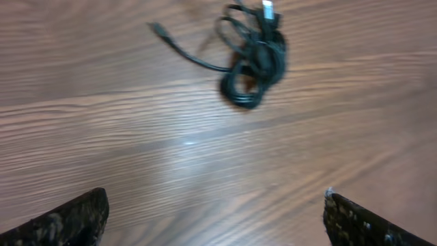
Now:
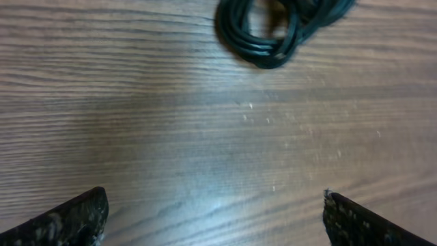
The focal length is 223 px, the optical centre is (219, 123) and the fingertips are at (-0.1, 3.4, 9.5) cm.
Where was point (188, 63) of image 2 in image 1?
[208, 114]
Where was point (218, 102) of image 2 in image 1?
[228, 133]
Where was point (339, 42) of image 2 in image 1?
[285, 90]
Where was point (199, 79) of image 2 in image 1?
[215, 122]
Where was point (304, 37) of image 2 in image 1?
[263, 91]
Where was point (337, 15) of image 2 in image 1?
[277, 78]
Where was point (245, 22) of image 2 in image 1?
[233, 88]
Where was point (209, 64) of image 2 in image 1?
[219, 113]
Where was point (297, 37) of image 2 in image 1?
[260, 91]
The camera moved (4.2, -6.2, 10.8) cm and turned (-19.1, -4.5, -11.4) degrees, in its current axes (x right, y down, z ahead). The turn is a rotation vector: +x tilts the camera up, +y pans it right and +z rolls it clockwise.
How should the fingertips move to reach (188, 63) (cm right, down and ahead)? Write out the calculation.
In image 1: (208, 114)
Lens distortion: small
Corrected for the turn = (208, 114) rotated by (19.1, 4.5, 11.4) degrees = (235, 36)
Shift in x = 235 - 188 = 47 px
Pixels from centre = 235 - 219 = 16 px
Depth = (focal length · move right - pixels from centre · move ahead) / shift = (223 · 4.2 - 16 · 10.8) / 47 = (936.6 - 172.8) / 47 = 763.8 / 47 = 16.3 cm
Right of the camera = (x - centre x) · depth / focal length = (188 - 219) · 16.3 / 223 = -2.3 cm
Down from the camera = (y - centre y) · depth / focal length = (63 - 123) · 16.3 / 223 = -4.4 cm
From the fingertips = (right, down, depth) - fingertips = (-2.3, -4.4, 16.3) - (-0.1, 3.4, 9.5) = (-2.2, -7.8, 6.8) cm
If I closed now, would that point be between the fingertips? no
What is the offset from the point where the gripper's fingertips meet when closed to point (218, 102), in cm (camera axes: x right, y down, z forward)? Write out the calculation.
In image 1: (228, 133)
Lens distortion: small
Corrected for the turn = (228, 133) rotated by (19.1, 4.5, 11.4) degrees = (252, 61)
Shift in y = 61 - 102 = -41 px
Pixels from centre = 61 - 123 = -62 px
Depth = (focal length · move down - pixels from centre · move ahead) / shift = (223 · (-6.2) - (-62) · 10.8) / (-41) = (-1382.6 - (-669.6)) / (-41) = -713 / (-41) = 17.4 cm
Right of the camera = (x - centre x) · depth / focal length = (218 - 219) · 17.4 / 223 = -0.1 cm
Down from the camera = (y - centre y) · depth / focal length = (102 - 123) · 17.4 / 223 = -1.6 cm
From the fingertips = (right, down, depth) - fingertips = (-0.1, -1.6, 17.4) - (-0.1, 3.4, 9.5) = (0.0, -5.0, 7.9) cm
If I closed now, would that point be between the fingertips? no
